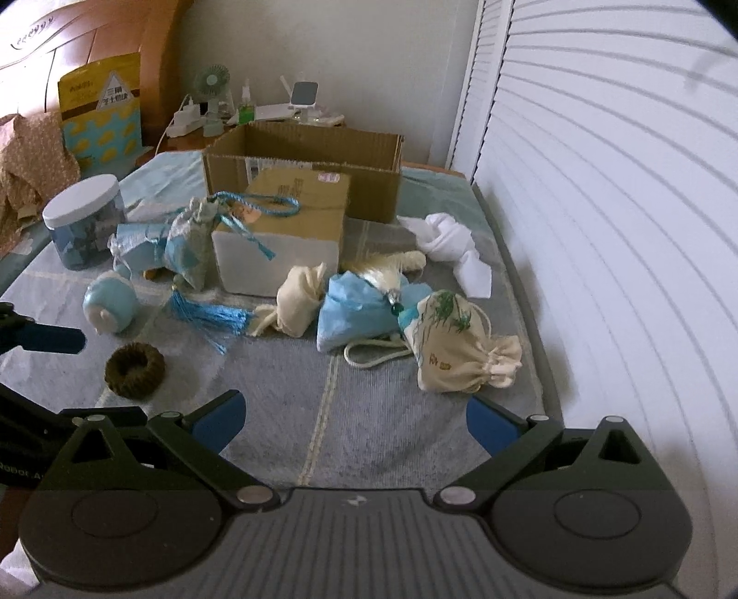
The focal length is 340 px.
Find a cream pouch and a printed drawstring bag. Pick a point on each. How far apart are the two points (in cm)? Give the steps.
Cream pouch: at (298, 300), depth ≈ 22.2 cm
Printed drawstring bag: at (455, 350), depth ≈ 21.0 cm
Difference in the image plane ≈ 10.5 cm
Depth difference = 22.2 − 21.0 = 1.2 cm
Distance = √(difference in the image plane² + depth difference²) = √(10.5² + 1.2²) = 10.6 cm
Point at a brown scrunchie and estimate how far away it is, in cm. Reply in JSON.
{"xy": [134, 371], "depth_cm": 19.9}
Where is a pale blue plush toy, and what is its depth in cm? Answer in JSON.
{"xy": [111, 308], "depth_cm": 20.4}
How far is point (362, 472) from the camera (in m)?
0.175
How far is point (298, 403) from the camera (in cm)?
20.6
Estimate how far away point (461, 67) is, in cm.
76.1
